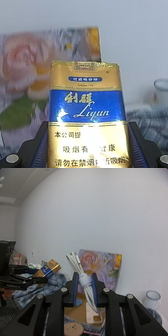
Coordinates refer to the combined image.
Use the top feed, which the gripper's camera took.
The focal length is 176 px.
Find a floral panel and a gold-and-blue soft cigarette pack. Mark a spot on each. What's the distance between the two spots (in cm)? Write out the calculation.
Floral panel: at (33, 70), depth ≈ 41.4 cm
Gold-and-blue soft cigarette pack: at (88, 116), depth ≈ 11.3 cm
Offset across the image ≈ 14.4 cm
Depth offset = 41.4 - 11.3 = 30.1 cm
Distance = √(offset across the image² + depth offset²) = √(14.4² + 30.1²) = 33.4 cm
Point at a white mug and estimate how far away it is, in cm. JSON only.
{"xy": [167, 93], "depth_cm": 53.7}
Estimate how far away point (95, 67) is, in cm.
13.5
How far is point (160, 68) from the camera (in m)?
0.664
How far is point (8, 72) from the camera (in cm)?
39.5
